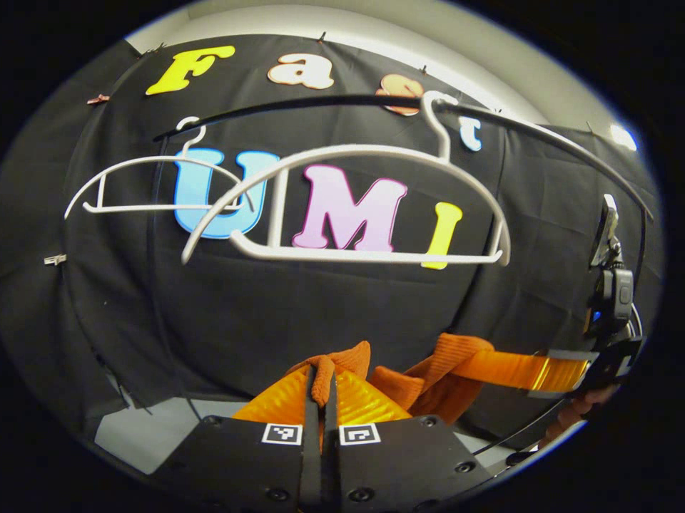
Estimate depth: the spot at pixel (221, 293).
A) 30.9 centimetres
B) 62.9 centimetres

B

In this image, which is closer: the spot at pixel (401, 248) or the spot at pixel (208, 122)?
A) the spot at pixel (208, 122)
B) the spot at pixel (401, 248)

A

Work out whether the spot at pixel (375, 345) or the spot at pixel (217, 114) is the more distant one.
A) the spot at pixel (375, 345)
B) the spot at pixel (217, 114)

A

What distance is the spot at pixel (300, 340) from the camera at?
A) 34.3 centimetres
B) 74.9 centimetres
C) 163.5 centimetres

B

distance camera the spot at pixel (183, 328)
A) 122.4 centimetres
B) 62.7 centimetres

B

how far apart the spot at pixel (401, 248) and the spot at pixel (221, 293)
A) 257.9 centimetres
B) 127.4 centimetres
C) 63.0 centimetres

C

